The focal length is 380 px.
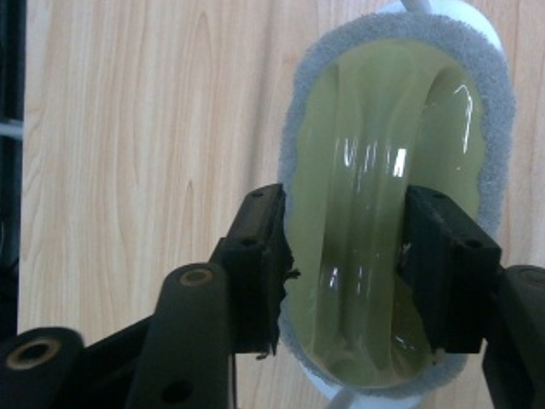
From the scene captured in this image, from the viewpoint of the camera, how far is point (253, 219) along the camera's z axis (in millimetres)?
89

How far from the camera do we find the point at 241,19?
208 millimetres

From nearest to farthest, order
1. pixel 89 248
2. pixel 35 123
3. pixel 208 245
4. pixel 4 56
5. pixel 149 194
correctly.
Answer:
1. pixel 208 245
2. pixel 149 194
3. pixel 89 248
4. pixel 35 123
5. pixel 4 56

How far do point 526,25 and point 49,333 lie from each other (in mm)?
178

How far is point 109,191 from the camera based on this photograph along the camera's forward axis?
27.8 centimetres

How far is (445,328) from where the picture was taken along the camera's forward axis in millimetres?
75

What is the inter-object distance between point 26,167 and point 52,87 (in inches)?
2.90

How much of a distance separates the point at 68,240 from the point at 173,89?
0.16 metres

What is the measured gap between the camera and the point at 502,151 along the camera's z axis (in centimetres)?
10.4

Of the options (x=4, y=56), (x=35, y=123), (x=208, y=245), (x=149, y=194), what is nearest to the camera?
(x=208, y=245)

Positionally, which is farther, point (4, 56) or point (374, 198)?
point (4, 56)

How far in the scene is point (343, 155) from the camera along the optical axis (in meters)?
0.09

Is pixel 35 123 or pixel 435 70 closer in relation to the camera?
pixel 435 70

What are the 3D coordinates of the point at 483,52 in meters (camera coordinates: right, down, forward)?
(0.059, -0.043, 0.100)

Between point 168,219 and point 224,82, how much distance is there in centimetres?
9.3

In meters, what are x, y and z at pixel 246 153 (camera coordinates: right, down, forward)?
(-0.014, -0.028, 0.212)

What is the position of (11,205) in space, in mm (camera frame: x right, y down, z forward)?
(-937, 3, 1446)

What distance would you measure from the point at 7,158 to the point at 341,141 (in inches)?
65.54

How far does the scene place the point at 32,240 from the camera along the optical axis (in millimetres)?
338

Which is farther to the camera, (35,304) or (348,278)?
(35,304)

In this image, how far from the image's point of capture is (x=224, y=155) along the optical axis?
0.22m

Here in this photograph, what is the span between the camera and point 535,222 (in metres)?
0.14
